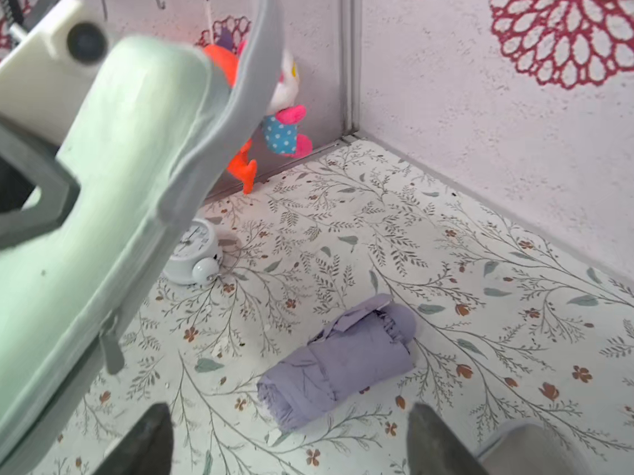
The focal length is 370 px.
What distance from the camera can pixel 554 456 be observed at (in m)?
0.327

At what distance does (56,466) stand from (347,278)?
1.185ft

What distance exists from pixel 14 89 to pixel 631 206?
23.71 inches

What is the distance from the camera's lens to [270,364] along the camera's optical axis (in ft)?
1.376

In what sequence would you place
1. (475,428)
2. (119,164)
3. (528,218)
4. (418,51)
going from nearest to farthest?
(119,164)
(475,428)
(528,218)
(418,51)

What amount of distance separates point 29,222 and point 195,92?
0.260 ft

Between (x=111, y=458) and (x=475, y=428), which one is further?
(x=475, y=428)

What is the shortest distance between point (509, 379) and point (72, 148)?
419mm

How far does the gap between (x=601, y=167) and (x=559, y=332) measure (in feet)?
0.661

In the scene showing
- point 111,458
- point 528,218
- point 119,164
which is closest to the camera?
point 111,458

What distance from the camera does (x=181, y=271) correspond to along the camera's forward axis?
49.2cm

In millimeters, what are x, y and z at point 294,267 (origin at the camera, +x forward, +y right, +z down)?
(525, -34, 38)

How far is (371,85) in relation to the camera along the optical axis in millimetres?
757

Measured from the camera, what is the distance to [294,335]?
44.5cm

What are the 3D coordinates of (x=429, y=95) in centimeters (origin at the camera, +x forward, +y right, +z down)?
(64.8, 19.1, -23.1)

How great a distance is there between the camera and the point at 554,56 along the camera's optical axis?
0.470 m

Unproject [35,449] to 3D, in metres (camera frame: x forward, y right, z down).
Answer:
(0.127, -0.099, 0.069)

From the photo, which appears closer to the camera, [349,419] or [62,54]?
[62,54]

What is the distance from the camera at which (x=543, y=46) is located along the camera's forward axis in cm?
47.6

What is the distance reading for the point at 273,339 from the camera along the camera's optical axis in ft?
1.446

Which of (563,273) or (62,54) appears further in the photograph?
(563,273)

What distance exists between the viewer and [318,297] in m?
0.484

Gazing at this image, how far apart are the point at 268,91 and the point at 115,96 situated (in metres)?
0.057
